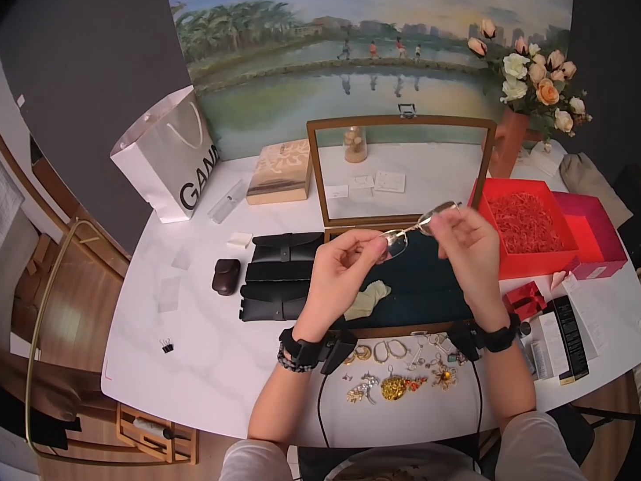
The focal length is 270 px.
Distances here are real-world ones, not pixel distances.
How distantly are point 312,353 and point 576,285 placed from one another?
1.903 ft

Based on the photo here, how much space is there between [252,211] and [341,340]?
497 millimetres

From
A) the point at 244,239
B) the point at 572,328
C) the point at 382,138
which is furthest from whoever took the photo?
the point at 382,138

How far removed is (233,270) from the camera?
589 millimetres

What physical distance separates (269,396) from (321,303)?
16.4 centimetres

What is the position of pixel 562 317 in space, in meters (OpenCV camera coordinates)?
(0.489, 0.153, 0.367)

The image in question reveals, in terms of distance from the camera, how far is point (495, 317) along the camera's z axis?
0.863 ft

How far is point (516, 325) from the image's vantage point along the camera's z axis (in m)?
0.267

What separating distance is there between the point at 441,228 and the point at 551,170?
777mm

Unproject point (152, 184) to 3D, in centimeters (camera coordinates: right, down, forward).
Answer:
(-49.5, -16.6, 67.0)

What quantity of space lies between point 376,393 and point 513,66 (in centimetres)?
72.7

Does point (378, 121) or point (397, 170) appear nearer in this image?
point (378, 121)

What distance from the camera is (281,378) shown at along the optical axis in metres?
0.324

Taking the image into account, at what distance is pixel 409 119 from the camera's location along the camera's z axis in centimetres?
42.0

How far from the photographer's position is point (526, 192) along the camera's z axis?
544 mm

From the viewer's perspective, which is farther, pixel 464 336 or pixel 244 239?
pixel 244 239

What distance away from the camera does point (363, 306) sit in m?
0.487

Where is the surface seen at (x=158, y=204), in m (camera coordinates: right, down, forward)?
(-0.517, -0.119, 0.745)

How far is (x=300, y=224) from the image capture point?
0.670m

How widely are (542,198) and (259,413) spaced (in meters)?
0.795

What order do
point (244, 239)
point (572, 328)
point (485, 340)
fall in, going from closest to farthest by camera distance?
point (485, 340), point (572, 328), point (244, 239)

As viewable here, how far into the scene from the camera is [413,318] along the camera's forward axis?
0.482m

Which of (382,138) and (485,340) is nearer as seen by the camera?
(485,340)
